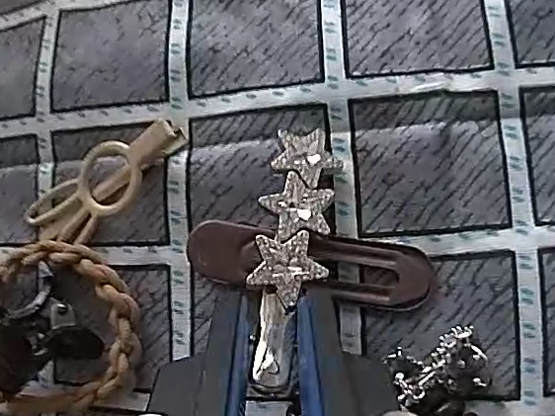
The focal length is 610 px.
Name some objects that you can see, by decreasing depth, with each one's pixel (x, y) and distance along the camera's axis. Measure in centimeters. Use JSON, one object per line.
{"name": "beige hair clip", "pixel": [69, 211], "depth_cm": 16.5}
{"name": "brown hair clip", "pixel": [223, 252], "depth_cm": 15.0}

